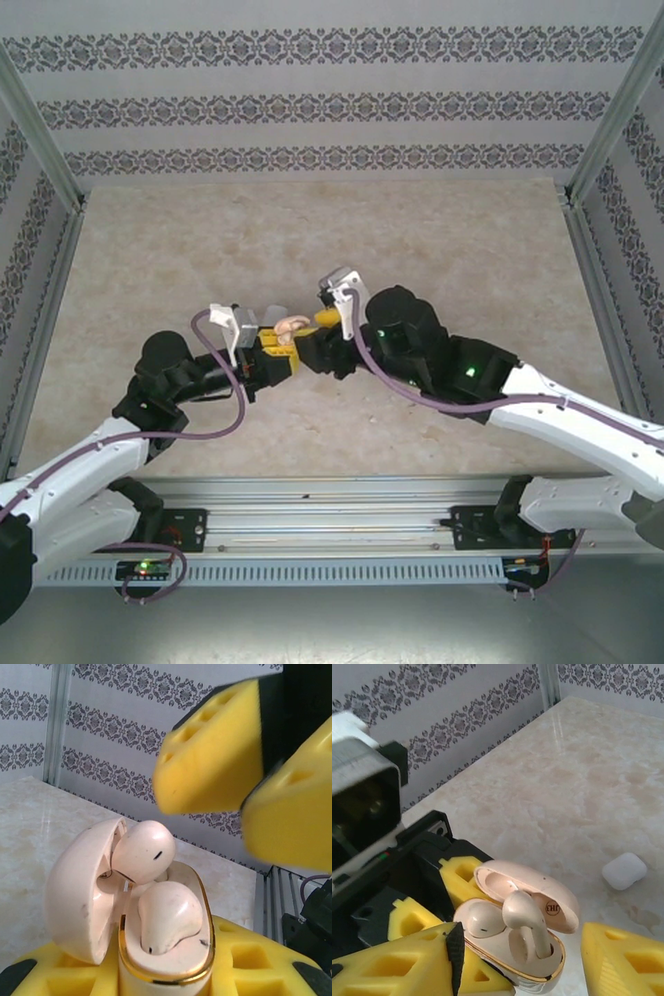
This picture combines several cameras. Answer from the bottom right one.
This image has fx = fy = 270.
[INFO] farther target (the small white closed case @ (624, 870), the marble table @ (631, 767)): marble table
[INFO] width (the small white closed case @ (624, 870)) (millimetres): 60
